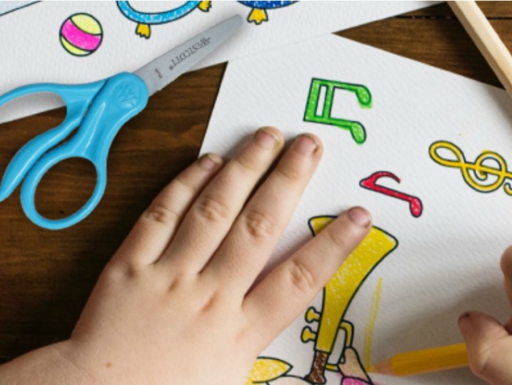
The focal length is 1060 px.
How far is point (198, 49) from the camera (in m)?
0.411
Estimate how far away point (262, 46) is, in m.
0.417
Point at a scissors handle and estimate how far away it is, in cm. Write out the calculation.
Pixel: (88, 144)
Opposite edges: (35, 222), (137, 77)
Span in pixels = √((137 - 35)² + (222 - 77)²) = 177 px
Physical span ≈ 6.8 cm
Depth = focal length × physical span / span in pixels = 1060 × 6.8 / 177 = 40.7 cm
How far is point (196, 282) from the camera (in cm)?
41.1
